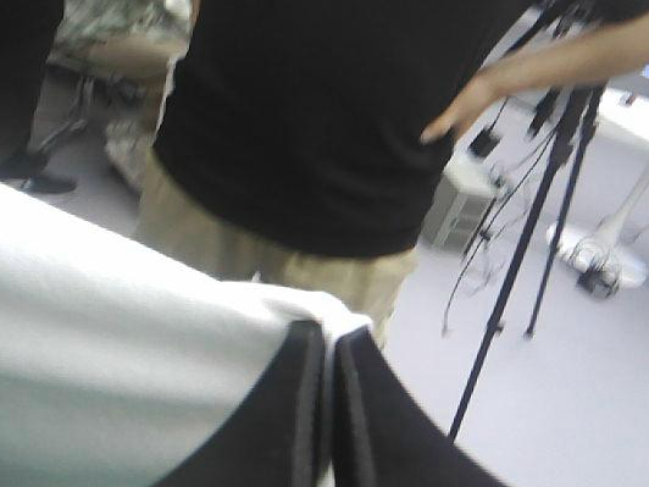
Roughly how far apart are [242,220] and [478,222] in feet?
5.638

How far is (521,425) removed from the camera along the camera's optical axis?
1738 mm

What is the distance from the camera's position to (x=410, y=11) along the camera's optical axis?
57.8 centimetres

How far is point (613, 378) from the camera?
2.068 meters

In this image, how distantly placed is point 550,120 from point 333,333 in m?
1.614

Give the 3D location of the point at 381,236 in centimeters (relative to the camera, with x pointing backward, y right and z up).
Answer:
(-73.0, 6.9, 0.9)

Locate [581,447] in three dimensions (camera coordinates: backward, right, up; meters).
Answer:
(-1.744, 0.717, -0.567)

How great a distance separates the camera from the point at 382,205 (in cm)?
70.7

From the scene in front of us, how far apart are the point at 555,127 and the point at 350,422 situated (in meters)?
1.500

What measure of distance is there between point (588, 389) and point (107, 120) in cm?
202.0

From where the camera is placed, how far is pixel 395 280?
78.6cm

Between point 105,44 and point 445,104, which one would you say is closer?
point 445,104

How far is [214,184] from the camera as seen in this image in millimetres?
717

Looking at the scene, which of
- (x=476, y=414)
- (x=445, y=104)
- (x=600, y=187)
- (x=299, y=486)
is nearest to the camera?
(x=299, y=486)

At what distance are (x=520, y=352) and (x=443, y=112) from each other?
1.535 metres

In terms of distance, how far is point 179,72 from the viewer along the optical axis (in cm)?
69.5

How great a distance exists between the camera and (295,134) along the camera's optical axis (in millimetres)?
656

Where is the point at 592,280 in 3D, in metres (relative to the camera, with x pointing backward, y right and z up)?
(-2.528, 1.105, -0.149)

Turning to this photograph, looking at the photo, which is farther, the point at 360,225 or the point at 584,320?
the point at 584,320

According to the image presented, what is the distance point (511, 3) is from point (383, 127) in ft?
0.584

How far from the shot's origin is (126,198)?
2.070 m

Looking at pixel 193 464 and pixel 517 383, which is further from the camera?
pixel 517 383

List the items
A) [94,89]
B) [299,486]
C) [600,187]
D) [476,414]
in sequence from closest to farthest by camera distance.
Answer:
1. [299,486]
2. [476,414]
3. [94,89]
4. [600,187]
